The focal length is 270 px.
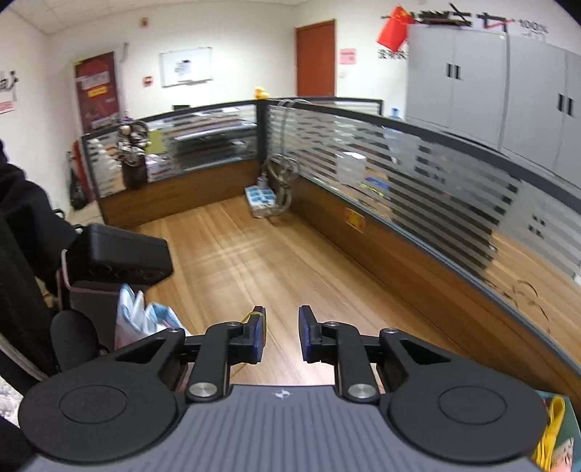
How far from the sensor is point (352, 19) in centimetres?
227.6

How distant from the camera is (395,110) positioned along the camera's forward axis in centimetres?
235.9

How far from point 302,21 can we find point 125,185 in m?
3.909

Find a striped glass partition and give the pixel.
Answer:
(399, 174)

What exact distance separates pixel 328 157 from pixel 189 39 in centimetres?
353.9

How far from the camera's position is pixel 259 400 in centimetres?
5.4

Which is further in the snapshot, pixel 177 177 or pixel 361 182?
pixel 177 177

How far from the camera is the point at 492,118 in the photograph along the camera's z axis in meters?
1.262

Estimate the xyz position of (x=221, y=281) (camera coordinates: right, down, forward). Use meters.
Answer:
(-0.150, 0.077, 0.601)

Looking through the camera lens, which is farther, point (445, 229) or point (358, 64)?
point (358, 64)

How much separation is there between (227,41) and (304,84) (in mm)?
1322

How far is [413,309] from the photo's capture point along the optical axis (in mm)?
518

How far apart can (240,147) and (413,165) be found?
63.2cm

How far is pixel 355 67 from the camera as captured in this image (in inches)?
102.29

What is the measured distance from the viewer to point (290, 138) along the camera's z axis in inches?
29.63

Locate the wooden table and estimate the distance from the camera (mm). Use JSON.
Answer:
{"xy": [254, 261], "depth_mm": 658}

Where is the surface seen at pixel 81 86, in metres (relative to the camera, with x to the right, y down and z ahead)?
(-2.516, -1.965, 2.113)

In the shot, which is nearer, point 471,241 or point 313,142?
point 471,241

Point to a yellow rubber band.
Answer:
(254, 313)

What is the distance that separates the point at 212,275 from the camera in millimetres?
616
